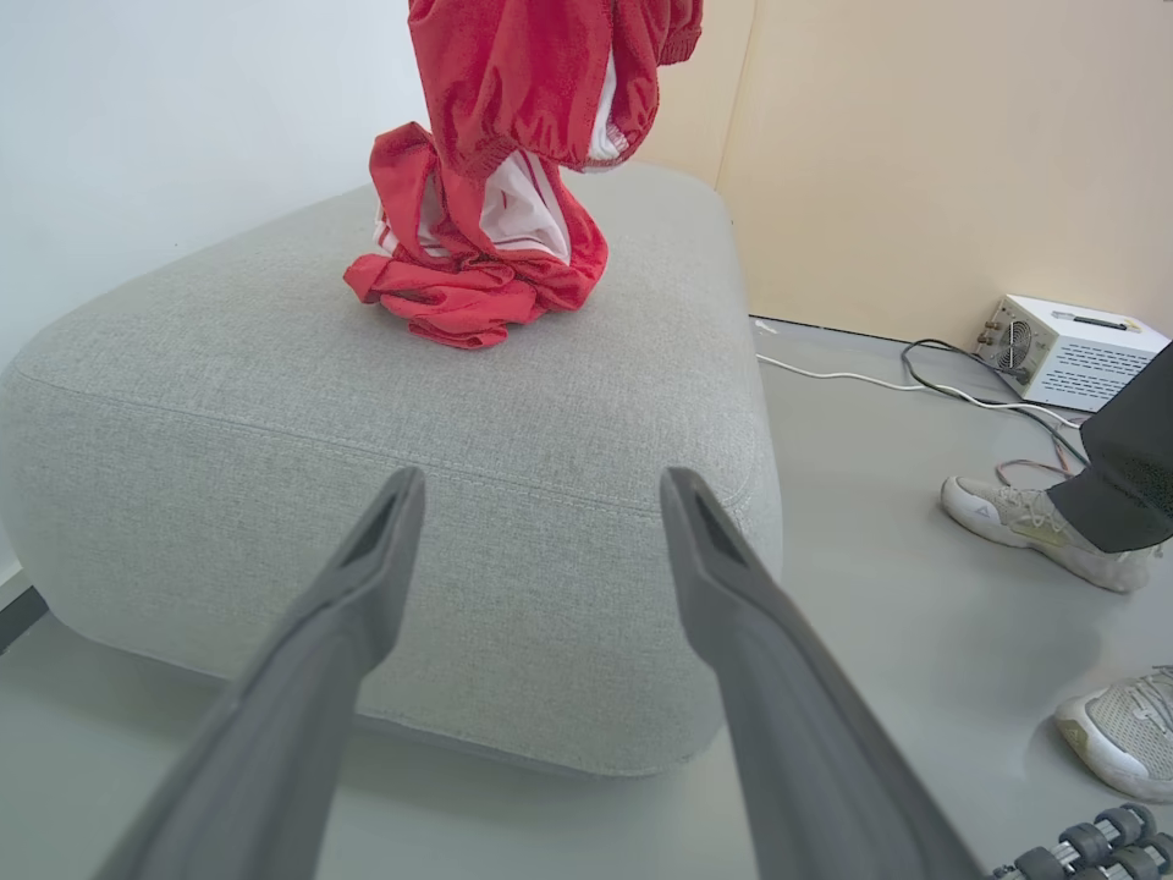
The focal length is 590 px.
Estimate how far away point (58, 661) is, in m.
0.538
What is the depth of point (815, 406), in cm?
114.2
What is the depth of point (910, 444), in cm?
106.5
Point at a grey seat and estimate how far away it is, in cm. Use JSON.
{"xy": [391, 402], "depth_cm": 36.3}
